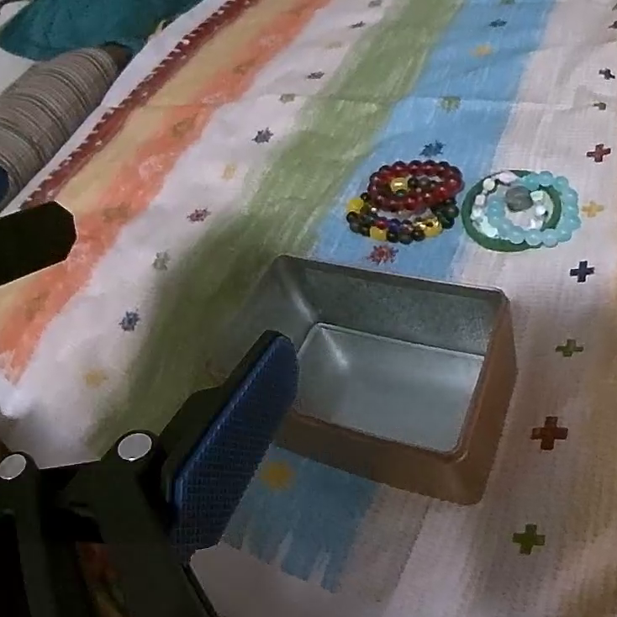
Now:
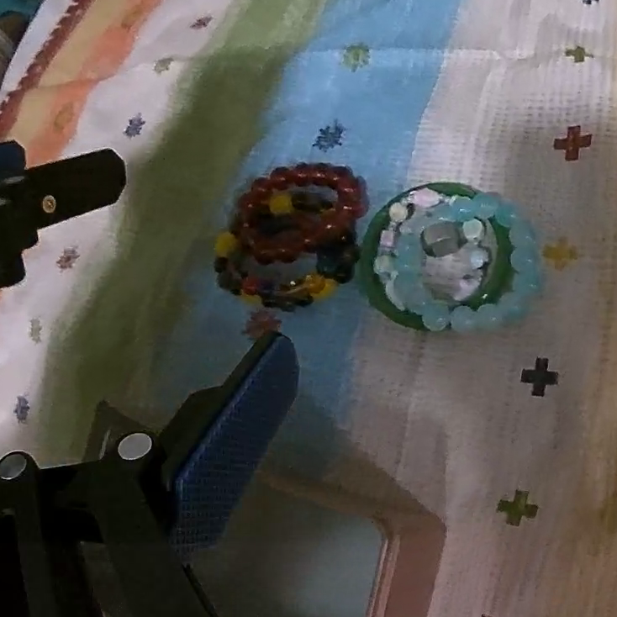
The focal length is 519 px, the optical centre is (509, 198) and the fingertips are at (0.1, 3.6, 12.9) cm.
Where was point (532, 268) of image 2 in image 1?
[575, 214]
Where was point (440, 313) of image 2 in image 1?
[517, 237]
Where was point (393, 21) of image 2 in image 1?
[474, 84]
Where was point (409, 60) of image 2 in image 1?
[488, 107]
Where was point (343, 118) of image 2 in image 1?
[441, 139]
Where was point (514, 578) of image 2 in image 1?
[568, 391]
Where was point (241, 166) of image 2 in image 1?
[363, 163]
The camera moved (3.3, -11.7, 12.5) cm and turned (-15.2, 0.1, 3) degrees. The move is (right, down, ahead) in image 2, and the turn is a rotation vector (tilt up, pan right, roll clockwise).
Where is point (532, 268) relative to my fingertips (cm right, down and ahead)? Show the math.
Same point in image 1: (575, 214)
Lens distortion: small
Corrected for the turn = (575, 214) rotated by (15.2, -0.1, -3) degrees = (573, 70)
Disparity in y = 70 - 268 = -198 px
Pixels from centre = 70 - 198 = -128 px
Depth = (focal length * move down - pixels from centre * move ahead) / disparity = (519 * (-11.7) - (-128) * 12.5) / (-198) = (-6072.3 - (-1600)) / (-198) = -4472.3 / (-198) = 22.6 cm
Right of the camera = (x - centre x) * depth / focal length = (532 - 509) * 22.6 / 519 = 1.0 cm
Down from the camera = (y - centre y) * depth / focal length = (268 - 198) * 22.6 / 519 = 3.0 cm
From the fingertips = (right, down, depth) - fingertips = (1.0, 3.0, 22.6) - (0.1, 3.6, 12.9) = (0.9, -0.6, 9.7) cm
Would closing now pinch that exact spot? no
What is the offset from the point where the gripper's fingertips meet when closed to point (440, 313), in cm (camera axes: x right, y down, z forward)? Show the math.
Same point in image 1: (517, 237)
Lens distortion: small
Corrected for the turn = (517, 237) rotated by (15.2, -0.1, -3) degrees = (515, 98)
Disparity in y = 98 - 313 = -215 px
Pixels from centre = 98 - 198 = -100 px
Depth = (focal length * move down - pixels from centre * move ahead) / disparity = (519 * (-11.7) - (-100) * 12.5) / (-215) = (-6072.3 - (-1250)) / (-215) = -4822.3 / (-215) = 22.4 cm
Right of the camera: about -3.1 cm
Down from the camera: about 5.1 cm
From the fingertips = (right, down, depth) - fingertips = (-3.1, 5.1, 22.4) - (0.1, 3.6, 12.9) = (-3.2, 1.5, 9.5) cm
Would closing now pinch that exact spot? no
